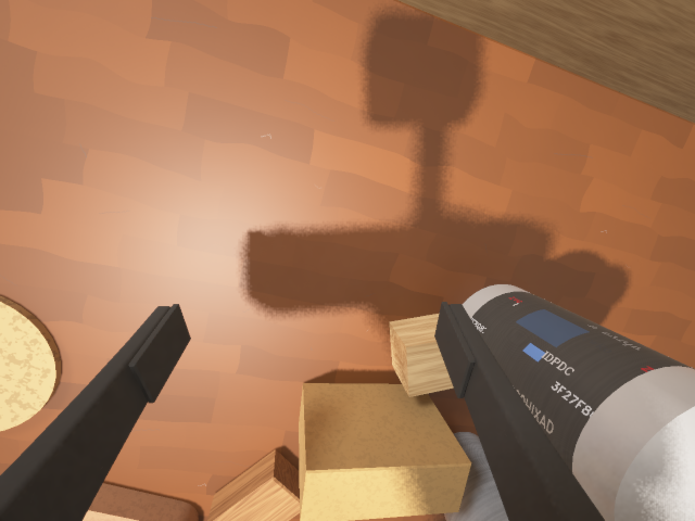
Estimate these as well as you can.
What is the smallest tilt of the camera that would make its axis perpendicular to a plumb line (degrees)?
73°
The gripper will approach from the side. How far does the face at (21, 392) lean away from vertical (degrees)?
90°
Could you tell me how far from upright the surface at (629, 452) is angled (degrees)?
0°
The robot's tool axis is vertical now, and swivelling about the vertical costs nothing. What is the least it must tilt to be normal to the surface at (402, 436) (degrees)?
90°
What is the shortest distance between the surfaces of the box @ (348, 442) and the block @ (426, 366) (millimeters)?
14 mm
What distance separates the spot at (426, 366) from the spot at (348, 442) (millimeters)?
59 mm
